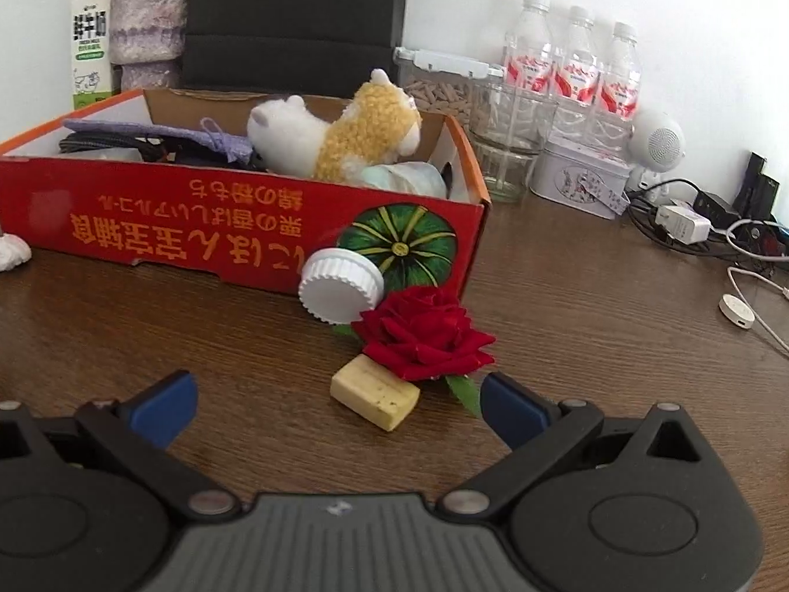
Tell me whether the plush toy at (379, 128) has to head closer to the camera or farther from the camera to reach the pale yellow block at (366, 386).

closer

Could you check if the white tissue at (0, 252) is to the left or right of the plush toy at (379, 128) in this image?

left

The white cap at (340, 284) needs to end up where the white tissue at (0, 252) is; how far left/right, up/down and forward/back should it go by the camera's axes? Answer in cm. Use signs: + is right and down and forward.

[-21.8, -1.8, 1.2]

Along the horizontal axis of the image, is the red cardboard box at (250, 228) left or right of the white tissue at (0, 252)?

right

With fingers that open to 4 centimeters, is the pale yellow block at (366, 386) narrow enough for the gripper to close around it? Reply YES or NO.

YES

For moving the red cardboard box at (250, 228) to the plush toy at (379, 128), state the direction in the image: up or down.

up

